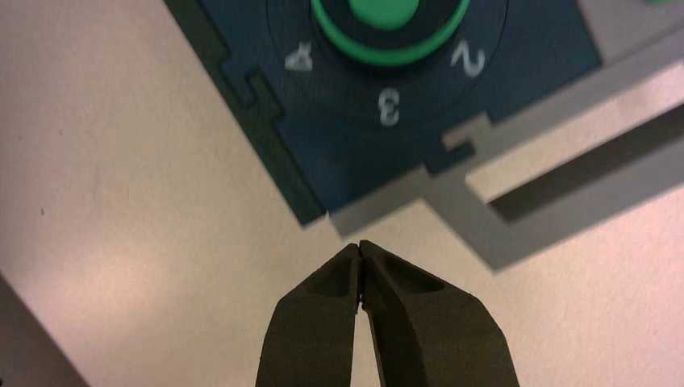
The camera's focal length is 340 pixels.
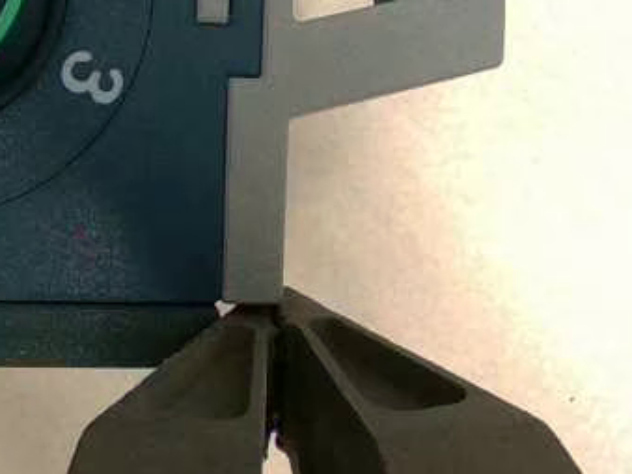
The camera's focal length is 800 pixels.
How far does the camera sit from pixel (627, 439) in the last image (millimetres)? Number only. 246
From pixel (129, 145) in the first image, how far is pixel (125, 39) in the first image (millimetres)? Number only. 61
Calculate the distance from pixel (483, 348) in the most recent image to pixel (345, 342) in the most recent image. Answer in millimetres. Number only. 129
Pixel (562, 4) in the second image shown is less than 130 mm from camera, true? nope
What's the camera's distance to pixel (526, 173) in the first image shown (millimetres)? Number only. 195
